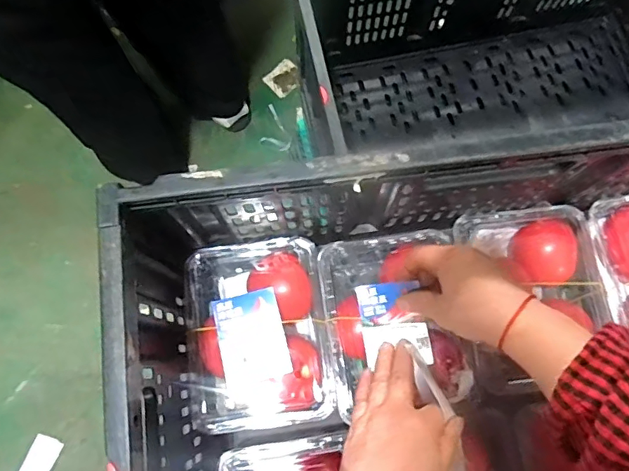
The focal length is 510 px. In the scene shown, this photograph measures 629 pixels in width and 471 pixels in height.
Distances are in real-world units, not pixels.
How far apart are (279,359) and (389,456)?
14.5 centimetres

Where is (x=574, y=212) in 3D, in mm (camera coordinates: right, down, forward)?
(264, -23, 515)

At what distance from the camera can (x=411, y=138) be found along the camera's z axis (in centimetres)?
87.0

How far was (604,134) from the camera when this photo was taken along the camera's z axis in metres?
0.362

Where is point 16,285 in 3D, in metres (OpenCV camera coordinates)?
(-0.657, 0.111, 1.117)

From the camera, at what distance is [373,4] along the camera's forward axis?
0.769m

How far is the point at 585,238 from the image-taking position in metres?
0.517

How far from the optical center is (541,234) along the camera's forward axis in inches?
20.55

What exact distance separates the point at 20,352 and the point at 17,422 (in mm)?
161

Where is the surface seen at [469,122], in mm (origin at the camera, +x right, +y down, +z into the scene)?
(270, -197, 880)

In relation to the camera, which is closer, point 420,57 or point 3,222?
point 420,57

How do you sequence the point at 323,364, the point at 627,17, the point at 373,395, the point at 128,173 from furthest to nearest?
the point at 128,173 > the point at 627,17 > the point at 323,364 > the point at 373,395

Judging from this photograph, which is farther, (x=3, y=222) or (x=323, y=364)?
(x=3, y=222)

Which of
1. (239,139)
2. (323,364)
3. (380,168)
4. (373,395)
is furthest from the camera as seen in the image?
(239,139)

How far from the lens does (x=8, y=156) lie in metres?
1.230

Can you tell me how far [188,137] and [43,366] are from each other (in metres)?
0.620

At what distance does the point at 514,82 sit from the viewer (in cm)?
89.7

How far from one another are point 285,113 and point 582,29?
65.7cm

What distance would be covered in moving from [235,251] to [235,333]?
0.091m

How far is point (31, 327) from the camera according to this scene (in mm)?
1078

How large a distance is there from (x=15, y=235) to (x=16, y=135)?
252 millimetres

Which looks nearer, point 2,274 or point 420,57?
point 420,57

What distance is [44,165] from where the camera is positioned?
1.220 m
